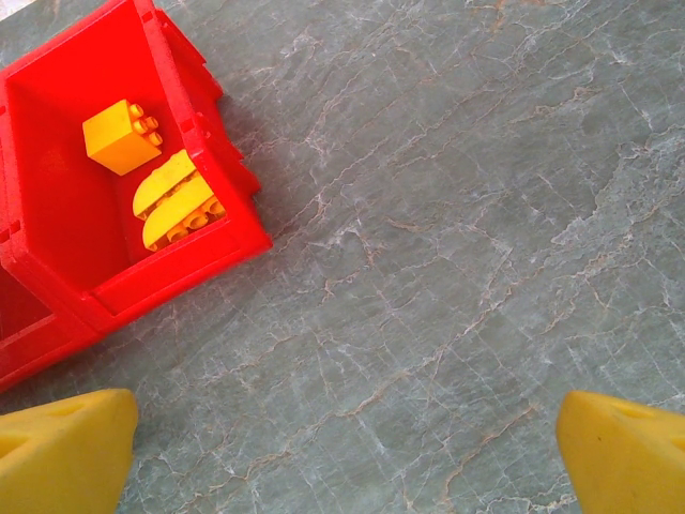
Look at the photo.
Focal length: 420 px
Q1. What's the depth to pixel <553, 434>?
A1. 20.0 centimeters

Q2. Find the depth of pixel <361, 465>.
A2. 22.1 centimeters

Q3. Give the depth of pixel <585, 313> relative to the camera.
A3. 21.0 centimeters

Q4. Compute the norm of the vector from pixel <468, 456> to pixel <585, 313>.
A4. 9.3 centimeters

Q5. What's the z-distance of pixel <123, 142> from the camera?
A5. 29.2 centimeters

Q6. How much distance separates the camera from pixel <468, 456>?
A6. 20.8 centimeters

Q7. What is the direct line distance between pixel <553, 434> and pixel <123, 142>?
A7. 31.9 centimeters

